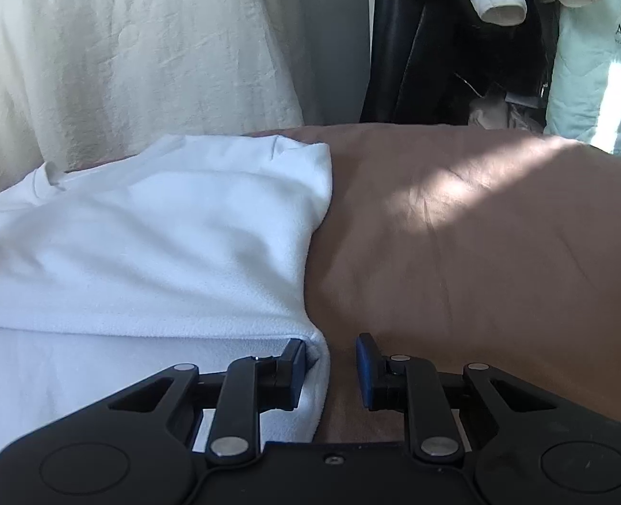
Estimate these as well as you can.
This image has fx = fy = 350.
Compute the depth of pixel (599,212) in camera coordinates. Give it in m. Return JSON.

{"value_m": 0.201}

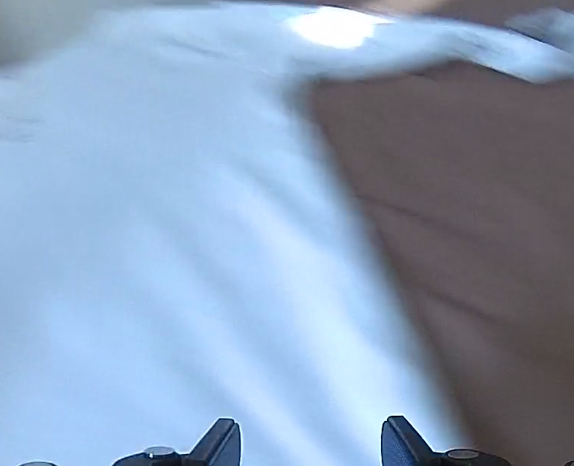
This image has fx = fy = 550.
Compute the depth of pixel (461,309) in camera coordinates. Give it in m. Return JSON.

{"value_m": 0.267}

